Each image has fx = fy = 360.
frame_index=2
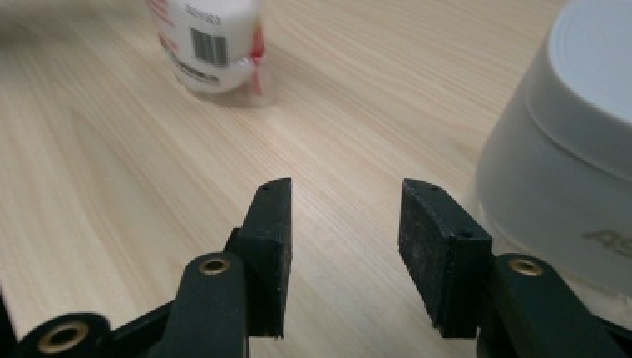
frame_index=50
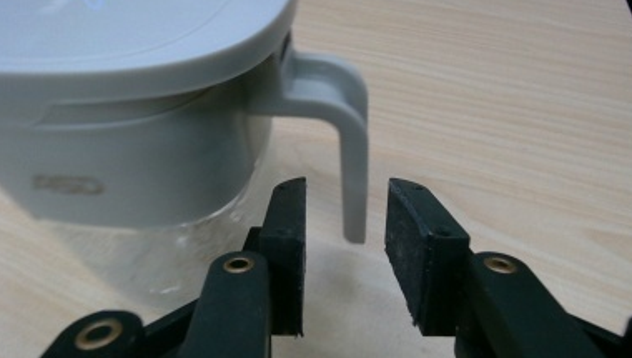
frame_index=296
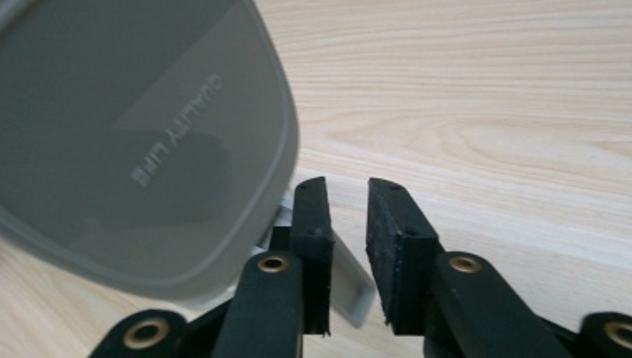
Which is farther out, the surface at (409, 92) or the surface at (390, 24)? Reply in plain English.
Out of the surface at (409, 92) and the surface at (390, 24), the one further from the camera is the surface at (390, 24).
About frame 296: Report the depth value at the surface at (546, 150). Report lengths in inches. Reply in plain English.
The distance from the camera to the surface at (546, 150) is 8.0 inches.
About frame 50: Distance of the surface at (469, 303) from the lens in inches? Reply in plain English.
The distance between the lens and the surface at (469, 303) is 2.7 inches.
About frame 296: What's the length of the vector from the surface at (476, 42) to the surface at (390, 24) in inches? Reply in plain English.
The vector from the surface at (476, 42) to the surface at (390, 24) has a length of 3.4 inches.
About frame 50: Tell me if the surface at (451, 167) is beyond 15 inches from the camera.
no
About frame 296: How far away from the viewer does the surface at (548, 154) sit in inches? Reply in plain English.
From the look of it, the surface at (548, 154) is 8.0 inches from the camera.
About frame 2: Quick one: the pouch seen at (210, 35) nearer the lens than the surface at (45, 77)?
yes
